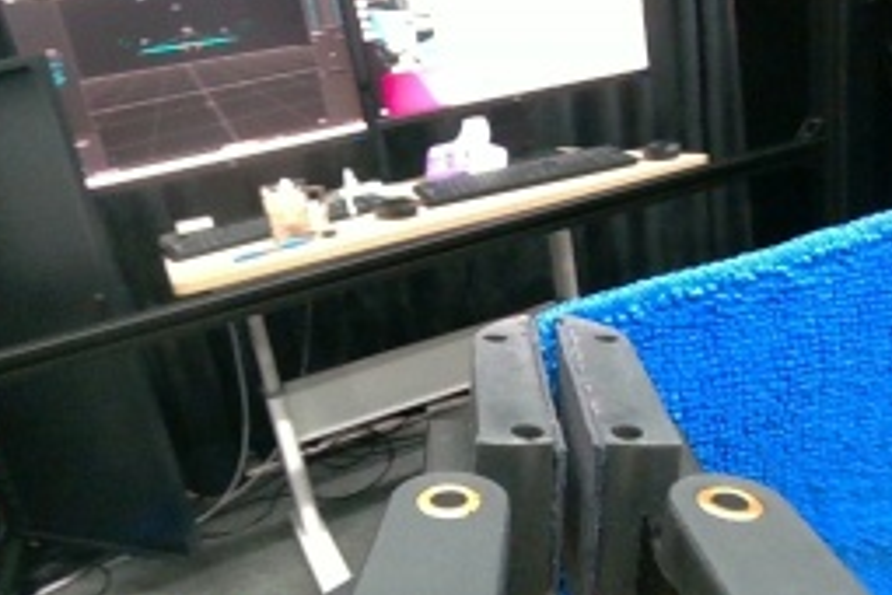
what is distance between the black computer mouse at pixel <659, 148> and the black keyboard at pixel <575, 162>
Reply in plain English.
The distance of the black computer mouse at pixel <659, 148> from the black keyboard at pixel <575, 162> is about 17.5 centimeters.

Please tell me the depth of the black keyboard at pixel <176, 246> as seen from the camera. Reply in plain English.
The distance from the camera to the black keyboard at pixel <176, 246> is 134.3 centimeters.

